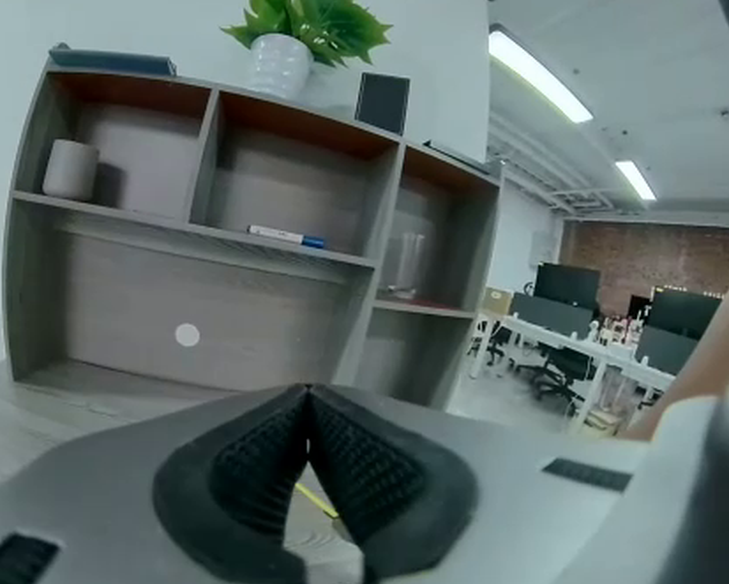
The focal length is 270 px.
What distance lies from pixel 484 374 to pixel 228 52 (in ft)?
11.738

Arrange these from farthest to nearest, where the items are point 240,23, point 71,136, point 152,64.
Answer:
1. point 240,23
2. point 71,136
3. point 152,64

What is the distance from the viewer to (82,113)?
25.2 cm

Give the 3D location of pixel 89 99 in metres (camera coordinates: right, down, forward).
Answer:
(-0.492, -0.349, 0.243)

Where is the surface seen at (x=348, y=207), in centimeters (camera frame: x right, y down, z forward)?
(-2.9, -17.3, 52.8)

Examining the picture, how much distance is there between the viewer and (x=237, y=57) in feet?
1.171

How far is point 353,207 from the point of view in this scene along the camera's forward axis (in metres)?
0.532

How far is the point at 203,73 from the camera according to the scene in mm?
341

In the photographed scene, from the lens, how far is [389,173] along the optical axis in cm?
42.9

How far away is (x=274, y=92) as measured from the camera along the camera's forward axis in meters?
0.308

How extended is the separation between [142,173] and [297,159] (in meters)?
0.304

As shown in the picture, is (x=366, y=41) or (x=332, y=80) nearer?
(x=366, y=41)

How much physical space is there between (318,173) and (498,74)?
2513 mm

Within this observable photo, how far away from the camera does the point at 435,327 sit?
65.0 cm

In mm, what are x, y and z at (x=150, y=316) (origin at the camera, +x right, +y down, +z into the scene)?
(-409, 61, 416)

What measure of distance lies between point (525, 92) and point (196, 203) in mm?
3006

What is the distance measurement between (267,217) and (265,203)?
2.8 centimetres

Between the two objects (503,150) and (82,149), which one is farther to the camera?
(503,150)

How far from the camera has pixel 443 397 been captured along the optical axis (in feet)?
1.972

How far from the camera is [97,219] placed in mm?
316

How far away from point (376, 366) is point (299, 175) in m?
0.467

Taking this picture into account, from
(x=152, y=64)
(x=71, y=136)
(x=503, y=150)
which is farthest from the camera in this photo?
(x=503, y=150)

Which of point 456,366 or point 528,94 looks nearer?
point 456,366
